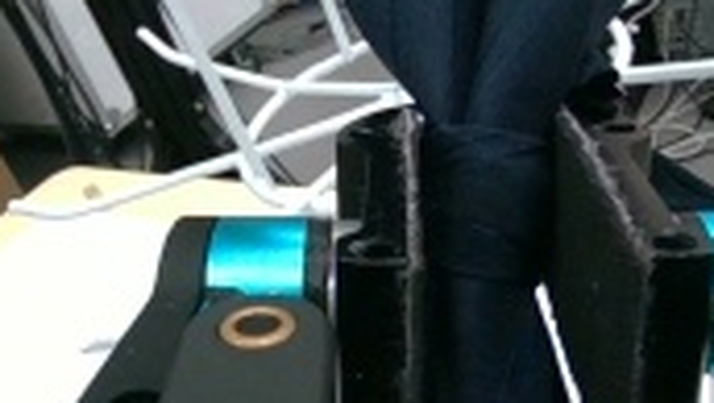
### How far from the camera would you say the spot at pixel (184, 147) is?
163.7 cm

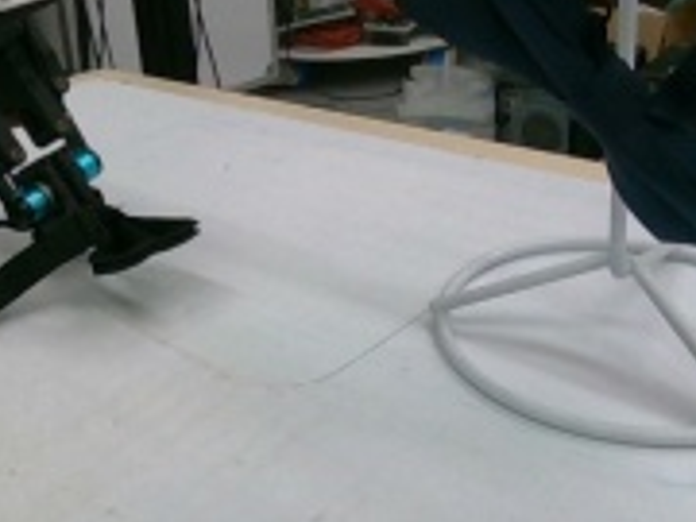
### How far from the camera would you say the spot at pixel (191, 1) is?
151.9 cm

